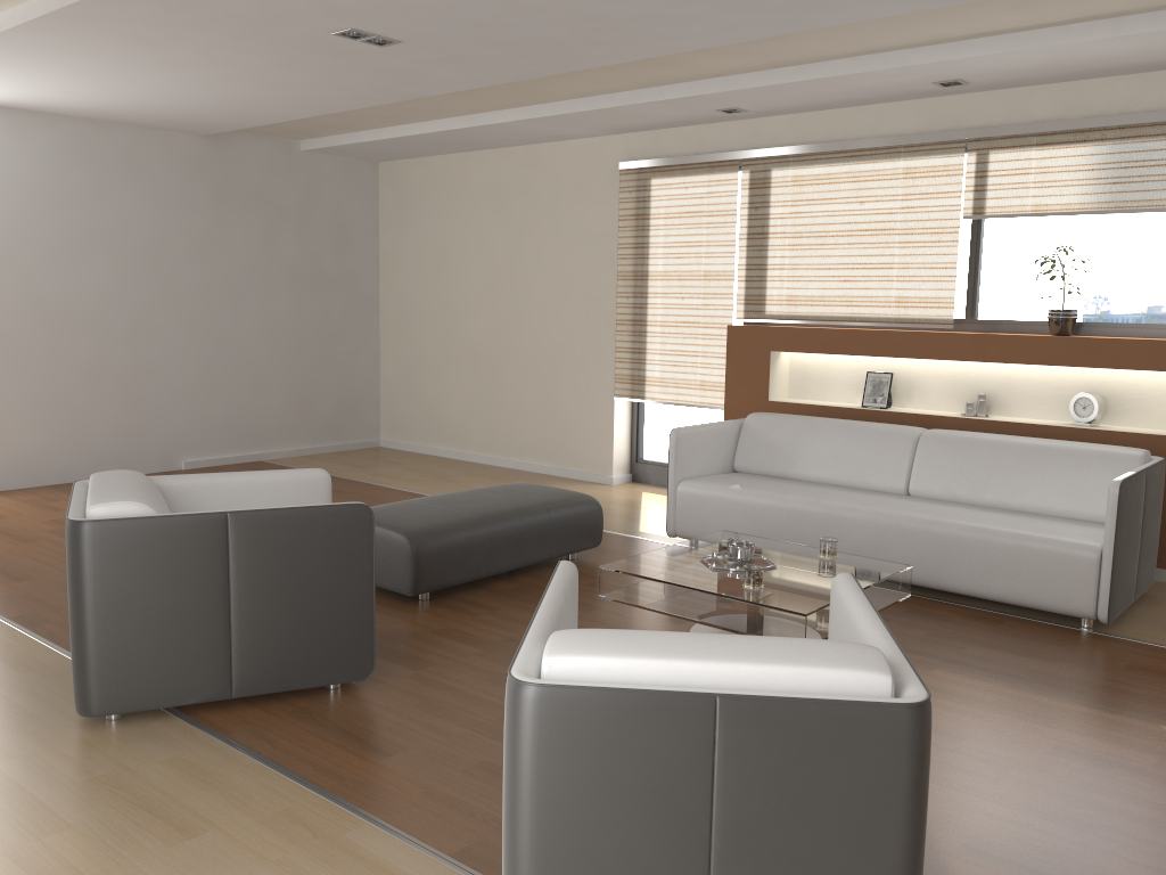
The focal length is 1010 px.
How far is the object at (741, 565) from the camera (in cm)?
406.0
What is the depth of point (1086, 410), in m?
5.32
